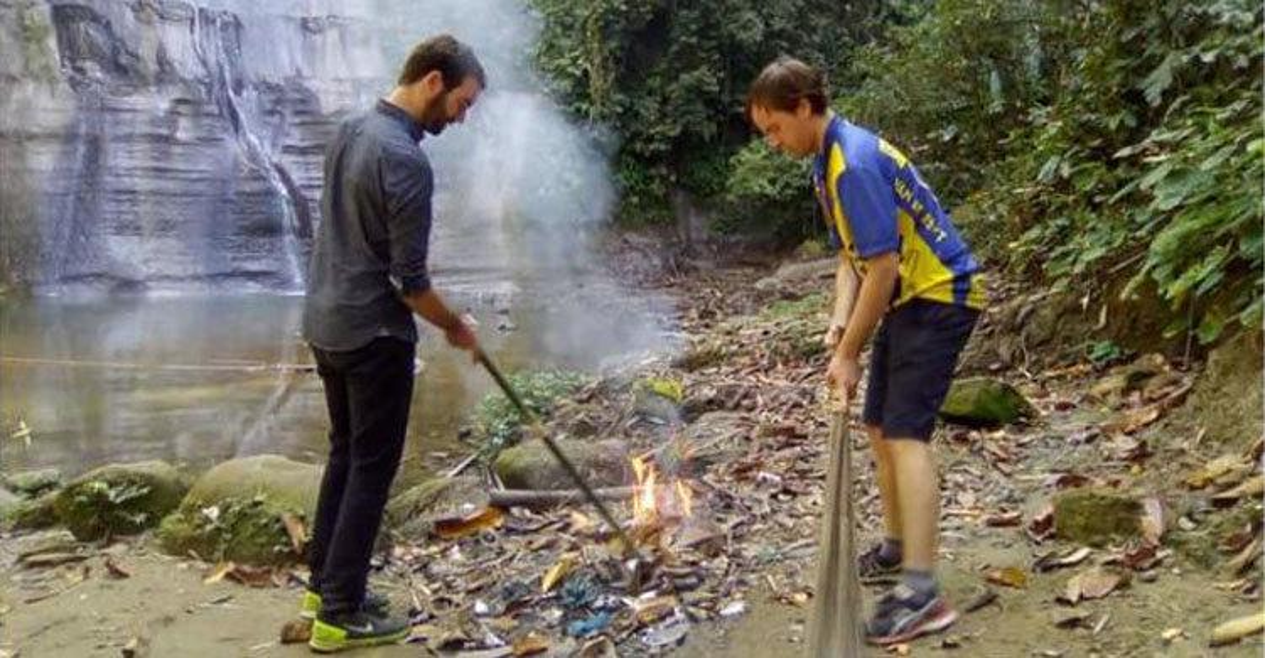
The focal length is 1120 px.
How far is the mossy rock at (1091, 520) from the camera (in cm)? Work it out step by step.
Edge pixels: (1051, 513), (1142, 513)
Physical size ~ 30.5 cm
Apparent size = 1142 - 1051 = 91 px
Distance from the camera = focal length * physical size / apparent size = 1120 * 30.5 / 91 = 375.4 cm
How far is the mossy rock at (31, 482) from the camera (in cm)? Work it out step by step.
Edge pixels: (0, 485), (62, 479)
Physical size ~ 37.9 cm
Apparent size = sqrt((62 - 0)**2 + (485 - 479)**2) = 62 px
Distance from the camera = focal length * physical size / apparent size = 1120 * 37.9 / 62 = 684.6 cm
